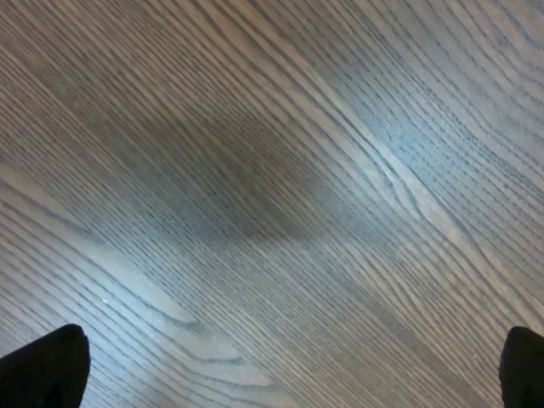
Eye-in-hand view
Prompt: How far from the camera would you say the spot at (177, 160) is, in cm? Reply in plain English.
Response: The spot at (177, 160) lies at roughly 23.3 cm from the camera.

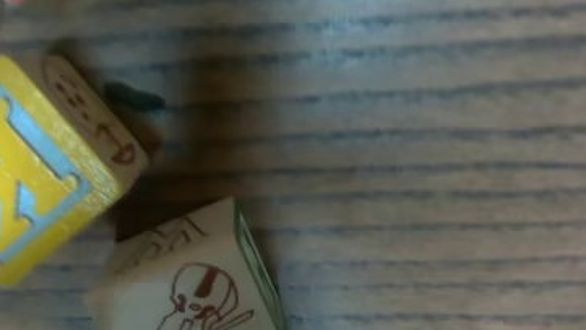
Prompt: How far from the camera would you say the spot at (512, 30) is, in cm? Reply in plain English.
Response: The spot at (512, 30) lies at roughly 12.1 cm from the camera.

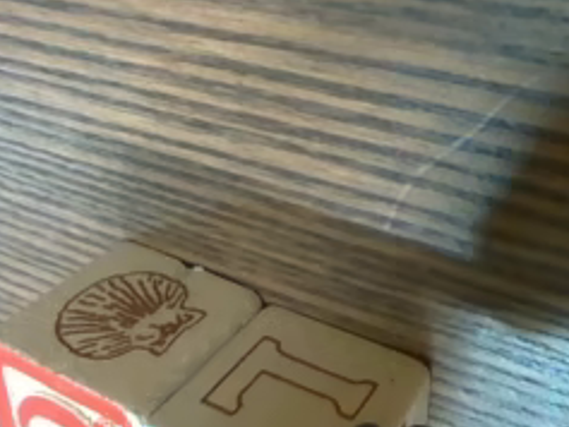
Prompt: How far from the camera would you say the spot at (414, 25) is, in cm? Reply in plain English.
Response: The spot at (414, 25) lies at roughly 9.2 cm from the camera.

